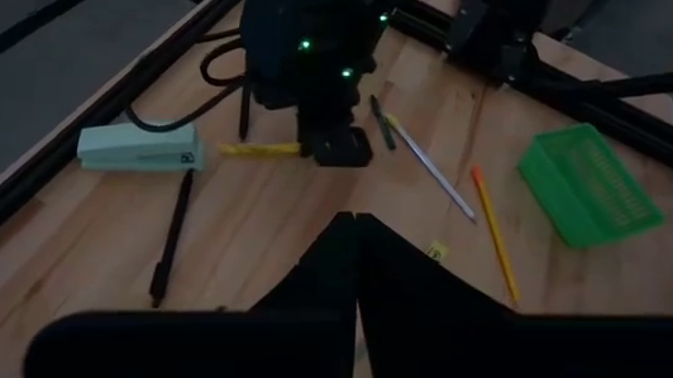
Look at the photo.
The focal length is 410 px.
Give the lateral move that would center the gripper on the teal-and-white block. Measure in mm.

Roughly 194 mm to the left for the teal-and-white block.

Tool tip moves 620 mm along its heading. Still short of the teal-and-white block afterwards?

no

